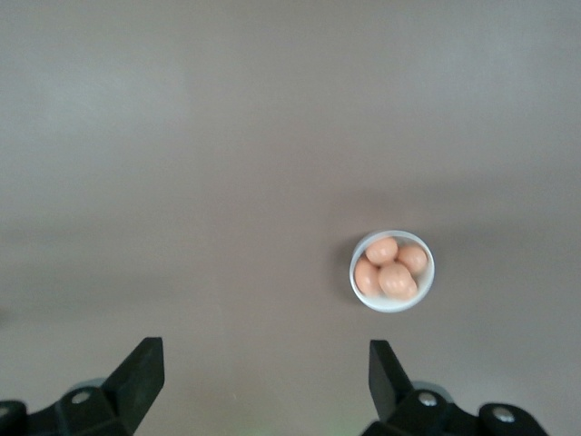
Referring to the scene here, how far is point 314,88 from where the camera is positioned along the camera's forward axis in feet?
1.529

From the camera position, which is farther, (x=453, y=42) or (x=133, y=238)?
(x=133, y=238)

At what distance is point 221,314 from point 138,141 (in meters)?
0.282

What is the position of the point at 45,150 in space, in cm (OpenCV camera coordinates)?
(-33.8, -9.5, 47.6)

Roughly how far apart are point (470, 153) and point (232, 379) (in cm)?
50.7

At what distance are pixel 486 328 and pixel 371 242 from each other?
0.263 metres

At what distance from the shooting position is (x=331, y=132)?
0.481 m

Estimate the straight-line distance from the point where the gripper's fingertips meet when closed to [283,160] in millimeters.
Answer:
355

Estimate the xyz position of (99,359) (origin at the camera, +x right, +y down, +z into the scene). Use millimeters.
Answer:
(-311, 225, 560)

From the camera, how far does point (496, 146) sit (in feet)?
1.613

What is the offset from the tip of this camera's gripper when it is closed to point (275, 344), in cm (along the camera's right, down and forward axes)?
(-1.7, 14.1, 39.8)

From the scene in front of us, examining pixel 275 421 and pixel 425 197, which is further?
pixel 275 421

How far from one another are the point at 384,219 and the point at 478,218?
0.142 m

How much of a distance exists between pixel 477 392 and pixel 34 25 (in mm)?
851

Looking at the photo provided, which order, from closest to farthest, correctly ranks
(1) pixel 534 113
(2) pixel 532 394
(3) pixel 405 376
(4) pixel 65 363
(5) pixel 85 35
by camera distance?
(3) pixel 405 376 → (5) pixel 85 35 → (1) pixel 534 113 → (4) pixel 65 363 → (2) pixel 532 394

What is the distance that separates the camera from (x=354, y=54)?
0.456 metres

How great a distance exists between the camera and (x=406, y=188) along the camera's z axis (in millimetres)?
504

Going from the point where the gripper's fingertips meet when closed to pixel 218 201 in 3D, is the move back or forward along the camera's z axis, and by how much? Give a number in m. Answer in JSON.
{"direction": "forward", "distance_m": 0.337}

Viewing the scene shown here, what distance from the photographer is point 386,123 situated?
1.575 feet

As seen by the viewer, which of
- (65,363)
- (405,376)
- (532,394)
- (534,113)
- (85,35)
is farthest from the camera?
(532,394)

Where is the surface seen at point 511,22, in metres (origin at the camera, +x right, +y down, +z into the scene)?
(0.284, -0.256, 0.452)

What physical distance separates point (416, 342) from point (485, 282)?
0.473ft

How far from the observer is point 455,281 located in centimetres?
54.2

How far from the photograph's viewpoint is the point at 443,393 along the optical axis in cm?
59.2

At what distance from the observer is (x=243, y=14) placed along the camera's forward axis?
17.37 inches

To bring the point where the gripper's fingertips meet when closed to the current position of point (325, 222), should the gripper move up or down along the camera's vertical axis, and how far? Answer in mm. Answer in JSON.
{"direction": "up", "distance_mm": 55}

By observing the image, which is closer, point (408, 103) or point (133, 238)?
point (408, 103)
